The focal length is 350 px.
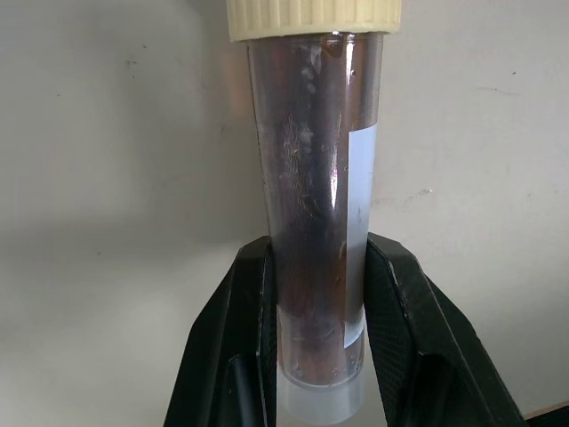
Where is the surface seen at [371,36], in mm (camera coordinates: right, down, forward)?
(16, -33, 66)

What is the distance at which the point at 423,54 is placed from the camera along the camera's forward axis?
0.091m

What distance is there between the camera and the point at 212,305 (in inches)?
2.85

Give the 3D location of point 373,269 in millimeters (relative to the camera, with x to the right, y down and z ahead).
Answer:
(22, 13, 86)

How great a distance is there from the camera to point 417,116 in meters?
0.098

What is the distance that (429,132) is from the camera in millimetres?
101

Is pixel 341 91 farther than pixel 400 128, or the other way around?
pixel 400 128

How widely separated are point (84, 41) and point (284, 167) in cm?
5.8

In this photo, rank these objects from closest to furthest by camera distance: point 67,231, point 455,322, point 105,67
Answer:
1. point 455,322
2. point 105,67
3. point 67,231

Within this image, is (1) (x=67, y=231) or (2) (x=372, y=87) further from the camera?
(1) (x=67, y=231)

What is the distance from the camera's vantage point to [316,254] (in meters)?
0.082

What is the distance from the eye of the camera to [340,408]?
109 millimetres

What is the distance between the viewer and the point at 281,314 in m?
0.100

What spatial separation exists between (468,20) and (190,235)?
95mm

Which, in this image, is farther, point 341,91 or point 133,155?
point 133,155

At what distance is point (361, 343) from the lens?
0.106 m

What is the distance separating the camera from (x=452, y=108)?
0.323 feet

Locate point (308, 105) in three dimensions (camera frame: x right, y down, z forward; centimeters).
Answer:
(0.5, -2.1, 6.8)

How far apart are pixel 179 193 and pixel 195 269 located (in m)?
0.027

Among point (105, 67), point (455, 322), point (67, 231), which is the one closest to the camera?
point (455, 322)

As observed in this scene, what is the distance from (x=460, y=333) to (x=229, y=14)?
2.96 inches

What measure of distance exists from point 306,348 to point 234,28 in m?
0.081
